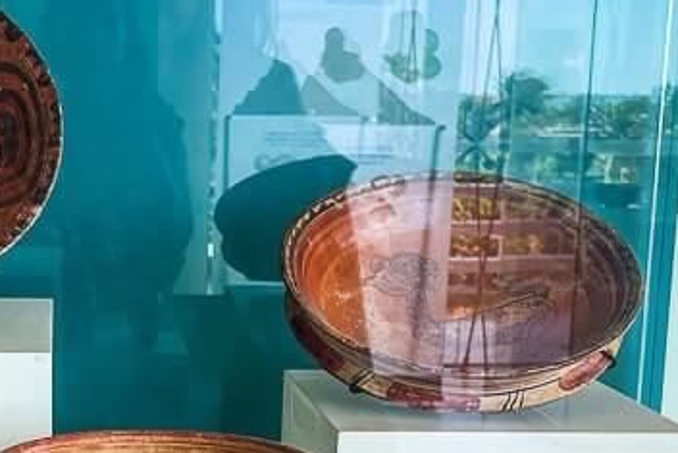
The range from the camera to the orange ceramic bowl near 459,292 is 5 feet.
